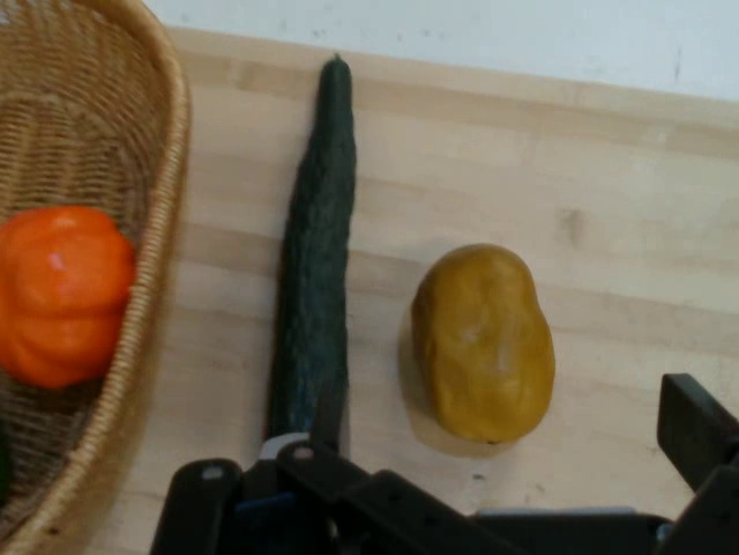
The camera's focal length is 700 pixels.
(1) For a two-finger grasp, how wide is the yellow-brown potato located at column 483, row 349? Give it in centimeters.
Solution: 5.9 cm
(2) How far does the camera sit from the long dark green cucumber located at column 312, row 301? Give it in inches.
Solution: 12.9 in
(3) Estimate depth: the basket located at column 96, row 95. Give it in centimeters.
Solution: 41.2 cm
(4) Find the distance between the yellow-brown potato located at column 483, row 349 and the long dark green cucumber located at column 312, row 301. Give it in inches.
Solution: 3.3 in
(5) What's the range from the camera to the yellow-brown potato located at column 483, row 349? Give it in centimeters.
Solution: 29.4 cm
